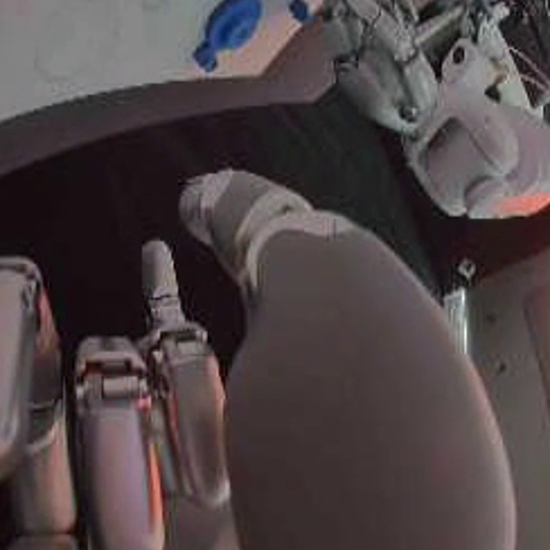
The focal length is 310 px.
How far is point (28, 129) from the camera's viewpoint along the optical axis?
18.7 centimetres

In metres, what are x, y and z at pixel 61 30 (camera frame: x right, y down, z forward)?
(-0.130, -0.129, 0.140)

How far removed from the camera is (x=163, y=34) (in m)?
0.219

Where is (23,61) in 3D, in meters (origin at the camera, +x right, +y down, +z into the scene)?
(-0.153, -0.113, 0.133)

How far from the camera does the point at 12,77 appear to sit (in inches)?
5.27

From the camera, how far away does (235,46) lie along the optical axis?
0.904ft

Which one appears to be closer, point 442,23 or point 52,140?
point 52,140

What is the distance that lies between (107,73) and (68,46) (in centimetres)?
5.3

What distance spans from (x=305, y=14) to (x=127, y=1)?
0.211 meters

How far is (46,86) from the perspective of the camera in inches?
6.50

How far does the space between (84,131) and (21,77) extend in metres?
0.115

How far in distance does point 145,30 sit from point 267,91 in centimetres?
35.3

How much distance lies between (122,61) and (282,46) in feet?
0.858

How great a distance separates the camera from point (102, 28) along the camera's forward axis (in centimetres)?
16.6

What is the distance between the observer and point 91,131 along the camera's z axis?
0.261m

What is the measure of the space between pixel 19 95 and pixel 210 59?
18.2cm

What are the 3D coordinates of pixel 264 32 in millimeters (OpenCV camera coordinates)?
(-7, -235, 327)

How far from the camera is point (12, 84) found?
13.8 cm

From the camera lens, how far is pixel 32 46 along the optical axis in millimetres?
131

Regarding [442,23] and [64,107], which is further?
[442,23]
